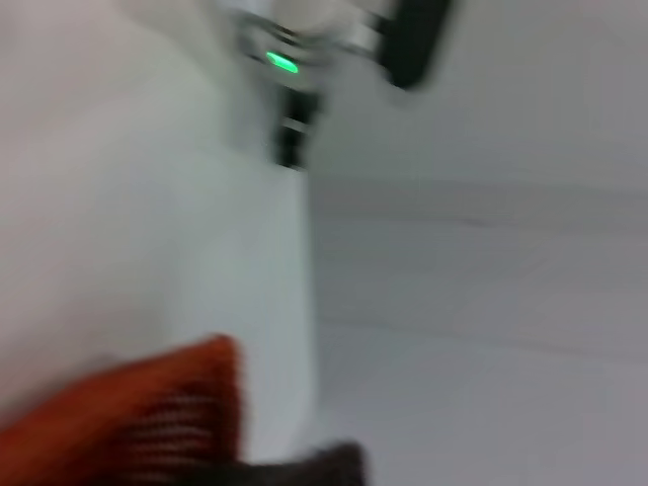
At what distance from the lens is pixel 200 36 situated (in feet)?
1.447

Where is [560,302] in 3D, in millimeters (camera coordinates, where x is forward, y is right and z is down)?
(896, 333, 84)

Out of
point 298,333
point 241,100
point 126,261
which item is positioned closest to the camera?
point 126,261

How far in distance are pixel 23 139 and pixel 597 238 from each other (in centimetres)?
91.1

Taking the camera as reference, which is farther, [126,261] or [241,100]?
[241,100]

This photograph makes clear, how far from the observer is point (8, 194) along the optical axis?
0.997ft

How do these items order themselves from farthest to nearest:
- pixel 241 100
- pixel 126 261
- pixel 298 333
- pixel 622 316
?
pixel 622 316, pixel 298 333, pixel 241 100, pixel 126 261

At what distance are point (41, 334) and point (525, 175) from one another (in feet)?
2.596

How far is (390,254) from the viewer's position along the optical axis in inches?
40.75

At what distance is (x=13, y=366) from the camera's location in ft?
1.056

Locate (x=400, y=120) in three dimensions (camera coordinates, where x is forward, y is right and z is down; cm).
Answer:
(95.5, 10.8, -19.2)

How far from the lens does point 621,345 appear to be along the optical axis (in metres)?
0.816

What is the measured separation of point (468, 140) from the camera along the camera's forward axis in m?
0.947

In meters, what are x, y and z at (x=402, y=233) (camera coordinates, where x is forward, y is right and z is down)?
(1.076, 0.126, -0.019)

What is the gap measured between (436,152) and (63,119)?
71.9 centimetres

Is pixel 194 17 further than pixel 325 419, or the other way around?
pixel 325 419

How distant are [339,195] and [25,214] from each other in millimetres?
767

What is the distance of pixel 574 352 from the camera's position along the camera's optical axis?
2.676 feet

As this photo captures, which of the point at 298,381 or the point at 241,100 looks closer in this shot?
the point at 241,100

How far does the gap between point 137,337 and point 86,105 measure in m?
0.157

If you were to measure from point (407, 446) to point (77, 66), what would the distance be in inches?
21.99

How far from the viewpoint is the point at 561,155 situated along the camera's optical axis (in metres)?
0.926

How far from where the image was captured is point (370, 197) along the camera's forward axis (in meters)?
1.049
